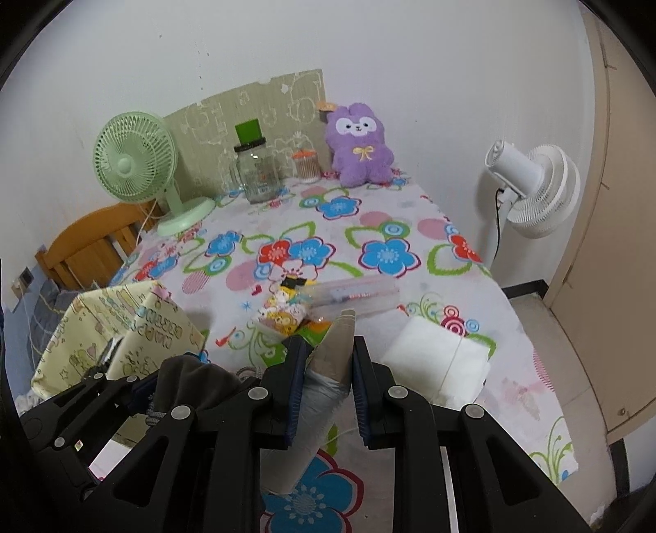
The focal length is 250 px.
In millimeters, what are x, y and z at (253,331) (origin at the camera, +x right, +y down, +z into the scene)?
(-80, 57, 269)

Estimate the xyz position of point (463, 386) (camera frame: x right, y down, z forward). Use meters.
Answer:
(0.102, 0.078, 0.156)

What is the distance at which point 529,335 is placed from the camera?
0.884m

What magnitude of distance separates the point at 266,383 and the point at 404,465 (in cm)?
5.6

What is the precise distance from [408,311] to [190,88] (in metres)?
0.705

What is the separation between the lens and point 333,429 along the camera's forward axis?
0.591 feet

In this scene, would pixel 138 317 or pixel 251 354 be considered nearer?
pixel 138 317

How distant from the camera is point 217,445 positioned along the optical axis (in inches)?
2.11

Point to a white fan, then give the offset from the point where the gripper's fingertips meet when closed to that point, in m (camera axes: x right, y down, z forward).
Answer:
[533,189], offset (0.533, -0.273, 0.325)

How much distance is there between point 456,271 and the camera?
285 mm

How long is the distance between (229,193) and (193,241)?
239 mm

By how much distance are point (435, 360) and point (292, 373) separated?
137 millimetres

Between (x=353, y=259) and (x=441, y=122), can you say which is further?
(x=441, y=122)

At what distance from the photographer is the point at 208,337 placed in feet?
0.893

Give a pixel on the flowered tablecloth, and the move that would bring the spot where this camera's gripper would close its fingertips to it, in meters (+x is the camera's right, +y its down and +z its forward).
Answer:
[369, 230], offset (0.066, -0.115, 0.251)

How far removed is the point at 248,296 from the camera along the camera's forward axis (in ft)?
1.031

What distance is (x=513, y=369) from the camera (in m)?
0.179

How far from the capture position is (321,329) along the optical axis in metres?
0.226

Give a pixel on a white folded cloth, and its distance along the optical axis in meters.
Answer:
(439, 365), 0.176 meters

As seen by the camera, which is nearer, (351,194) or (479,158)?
(351,194)
